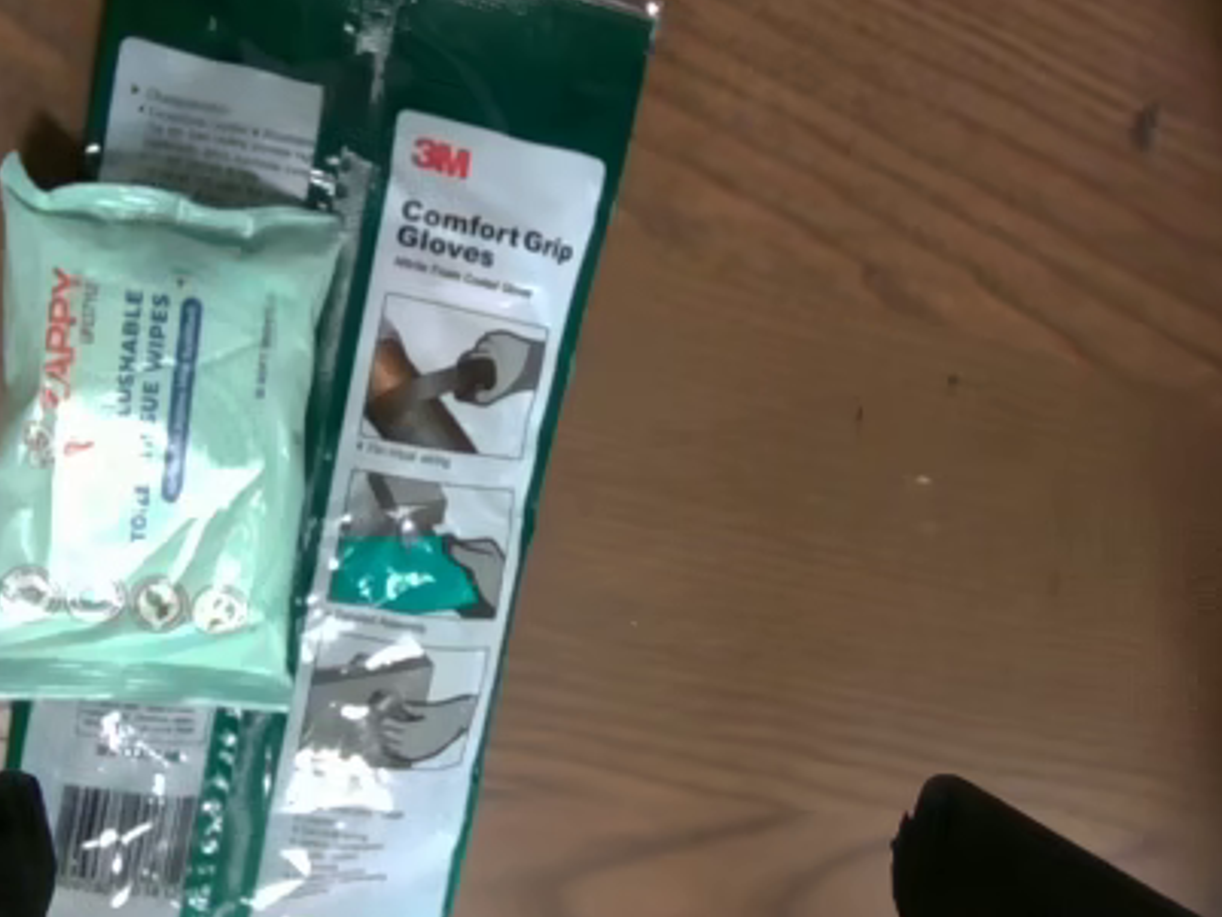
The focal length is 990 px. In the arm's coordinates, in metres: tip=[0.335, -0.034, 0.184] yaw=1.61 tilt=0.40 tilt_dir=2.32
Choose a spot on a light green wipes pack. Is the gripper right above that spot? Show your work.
Light green wipes pack: pixel (166, 287)
Going straight down, the gripper lands at: (270, 495)
Offset right in the picture ≈ -0.022 m
Offset up in the picture ≈ 0.050 m
Picture right, in the arm's axes = (cos(yaw), sin(yaw)) = (cos(1.61), sin(1.61)) = (-0.039, 0.999)
Picture up, in the arm's axes = (-sin(yaw), cos(yaw)) = (-0.999, -0.039)
Move = offset right * picture right + offset up * picture up = -0.022 * (-0.039, 0.999) + 0.050 * (-0.999, -0.039) = (-0.049, -0.024) m
New position = tip + move = (0.335, -0.034) + (-0.049, -0.024) = (0.286, -0.058) m
Distance to move = sqrt((-0.049)^2 + (-0.024)^2) = 0.055 m
Lined up (within 0.02 m)? 0.055 >= 0.02, so no
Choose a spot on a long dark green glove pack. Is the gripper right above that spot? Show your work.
Long dark green glove pack: pixel (382, 80)
Going straight down, the gripper lands at: (270, 495)
Offset right in the picture ≈ 0.033 m
Offset up in the picture ≈ 0.102 m
Picture right, in the arm's axes = (cos(yaw), sin(yaw)) = (cos(1.61), sin(1.61)) = (-0.039, 0.999)
Picture up, in the arm's axes = (-sin(yaw), cos(yaw)) = (-0.999, -0.039)
Move = offset right * picture right + offset up * picture up = 0.033 * (-0.039, 0.999) + 0.102 * (-0.999, -0.039) = (-0.103, 0.029) m
New position = tip + move = (0.335, -0.034) + (-0.103, 0.029) = (0.232, -0.005) m
Distance to move = sqrt((-0.103)^2 + 0.029^2) = 0.107 m
Lined up (within 0.02 m)? 0.107 >= 0.02, so no
